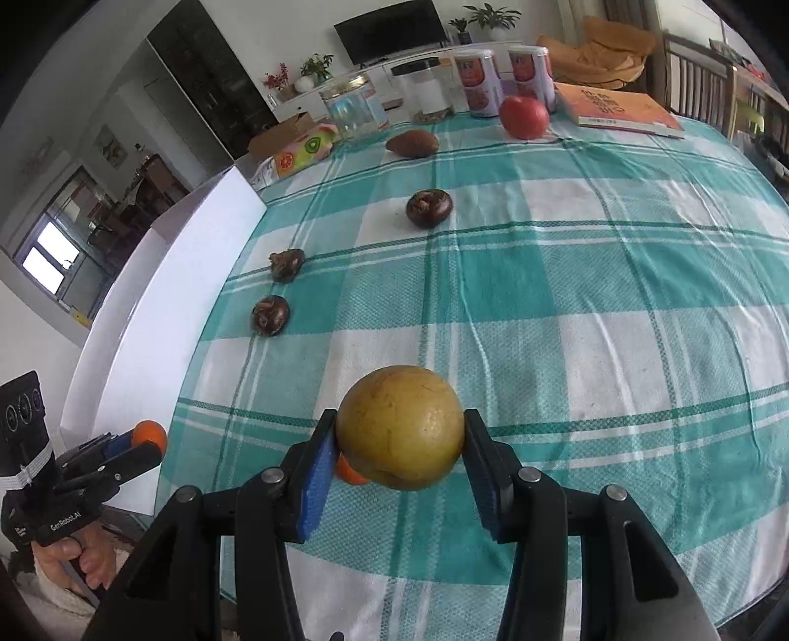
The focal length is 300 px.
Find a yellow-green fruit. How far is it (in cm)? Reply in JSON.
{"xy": [401, 417], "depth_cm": 9.3}
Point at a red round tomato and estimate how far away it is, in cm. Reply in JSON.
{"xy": [524, 116], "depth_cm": 28.1}
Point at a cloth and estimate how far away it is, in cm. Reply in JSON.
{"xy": [598, 297], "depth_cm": 18.6}
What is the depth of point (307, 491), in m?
0.073
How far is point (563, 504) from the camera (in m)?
0.063
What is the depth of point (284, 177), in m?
0.476
